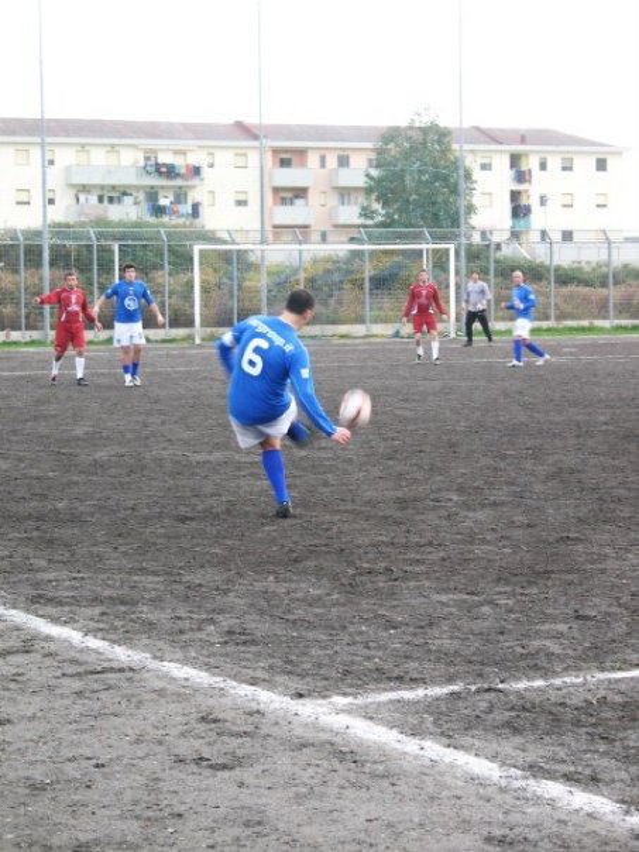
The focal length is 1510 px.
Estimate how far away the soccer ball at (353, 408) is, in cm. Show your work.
Edge pixels: (355, 388), (355, 427)
Physical span ≈ 26.2 cm
Span in pixels = 427 − 388 = 39 px
Depth = focal length × physical span ÷ span in pixels = 1510 × 26.2 ÷ 39 = 1014.4 cm
